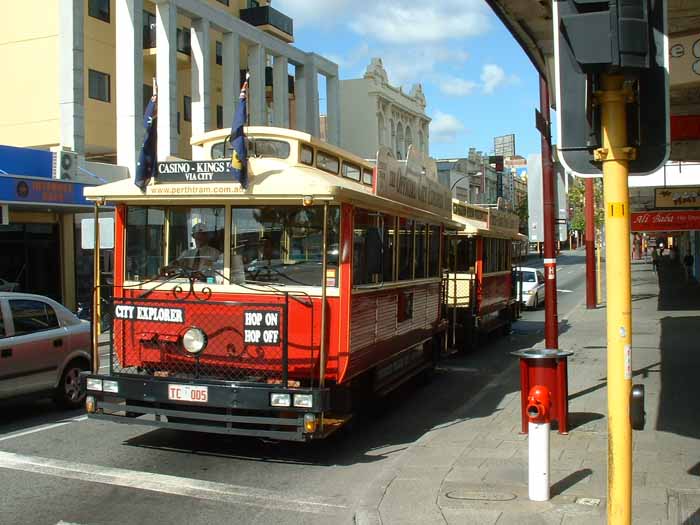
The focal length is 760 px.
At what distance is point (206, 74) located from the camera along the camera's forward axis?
1102 inches

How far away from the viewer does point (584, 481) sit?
665 centimetres

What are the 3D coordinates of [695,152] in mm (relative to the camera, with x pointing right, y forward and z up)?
(4314, 9508, 1374)

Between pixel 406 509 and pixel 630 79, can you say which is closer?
pixel 630 79

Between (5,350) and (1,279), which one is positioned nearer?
(5,350)

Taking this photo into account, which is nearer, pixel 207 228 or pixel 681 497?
pixel 681 497

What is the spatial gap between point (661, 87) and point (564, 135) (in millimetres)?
508

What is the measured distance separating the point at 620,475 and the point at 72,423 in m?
7.23

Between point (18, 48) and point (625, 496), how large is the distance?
86.6 feet

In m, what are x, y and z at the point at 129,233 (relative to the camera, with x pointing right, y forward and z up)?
(-2.42, 8.37, 0.32)

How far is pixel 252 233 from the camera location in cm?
785

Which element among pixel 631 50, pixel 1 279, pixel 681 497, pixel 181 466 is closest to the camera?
pixel 631 50

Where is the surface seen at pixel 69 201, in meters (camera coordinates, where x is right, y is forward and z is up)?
(-7.05, 19.14, 1.53)

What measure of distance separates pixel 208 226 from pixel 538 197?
4185 millimetres

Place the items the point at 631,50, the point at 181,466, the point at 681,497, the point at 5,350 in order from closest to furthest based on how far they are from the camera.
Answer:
the point at 631,50, the point at 681,497, the point at 181,466, the point at 5,350

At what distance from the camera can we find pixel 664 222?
1823cm

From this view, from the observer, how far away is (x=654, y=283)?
4069 cm

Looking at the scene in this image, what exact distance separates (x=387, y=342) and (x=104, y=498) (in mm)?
3917

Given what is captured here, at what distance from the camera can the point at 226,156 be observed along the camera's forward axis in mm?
8586

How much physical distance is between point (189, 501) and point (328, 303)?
2.33m

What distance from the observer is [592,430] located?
8.55m

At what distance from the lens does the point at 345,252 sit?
766 centimetres

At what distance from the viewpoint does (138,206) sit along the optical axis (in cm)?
832
